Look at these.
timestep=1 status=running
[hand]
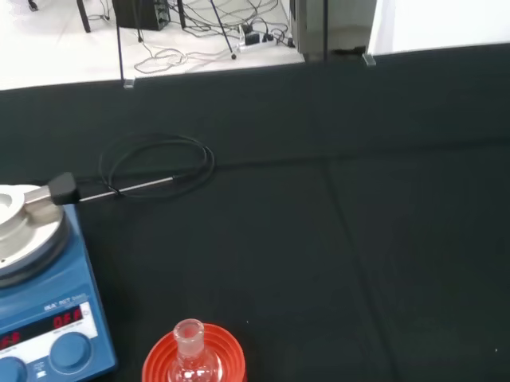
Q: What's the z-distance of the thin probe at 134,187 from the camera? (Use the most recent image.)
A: 73 centimeters
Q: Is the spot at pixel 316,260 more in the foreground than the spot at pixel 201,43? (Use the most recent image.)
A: yes
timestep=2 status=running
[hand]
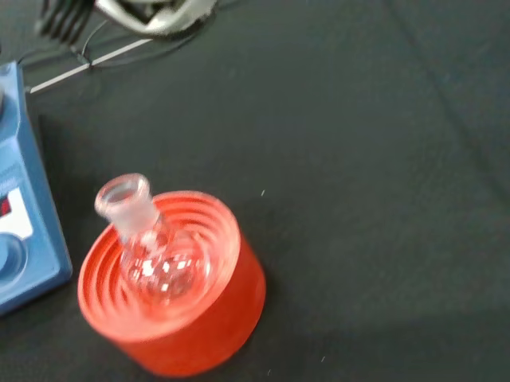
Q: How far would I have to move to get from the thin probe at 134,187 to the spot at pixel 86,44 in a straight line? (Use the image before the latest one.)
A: 226 centimeters
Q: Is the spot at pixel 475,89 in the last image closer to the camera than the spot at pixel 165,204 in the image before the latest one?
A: yes
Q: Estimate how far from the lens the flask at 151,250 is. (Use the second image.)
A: 25 centimeters
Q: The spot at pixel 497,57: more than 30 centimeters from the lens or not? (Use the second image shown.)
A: yes
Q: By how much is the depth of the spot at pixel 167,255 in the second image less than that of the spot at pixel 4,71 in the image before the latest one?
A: 224 centimeters
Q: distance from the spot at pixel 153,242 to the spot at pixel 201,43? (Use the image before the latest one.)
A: 224 centimeters
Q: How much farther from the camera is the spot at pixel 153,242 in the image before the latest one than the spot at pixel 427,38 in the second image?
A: 24 centimeters
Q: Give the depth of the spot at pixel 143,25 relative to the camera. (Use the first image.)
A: 280 centimeters
